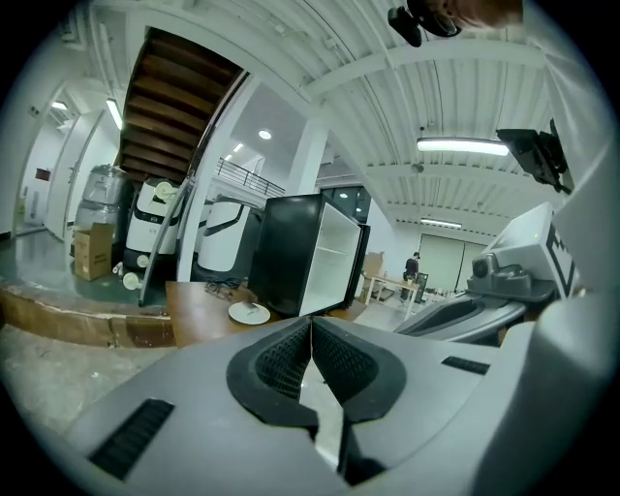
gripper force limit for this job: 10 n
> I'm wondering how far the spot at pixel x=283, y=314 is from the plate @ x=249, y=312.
Around 5.8 inches.
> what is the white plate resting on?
the wooden table
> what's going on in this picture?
a fisheye view from a gripper shows a big white workshop-like room with a wooden table, a black cabinet with its white inside showing, some machines and a person in the background.
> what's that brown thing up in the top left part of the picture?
it's the underside of a staircase.
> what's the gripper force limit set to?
the gripper force limit is 10 n.
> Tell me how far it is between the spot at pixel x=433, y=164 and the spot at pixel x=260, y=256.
My estimate is 137.3 inches.
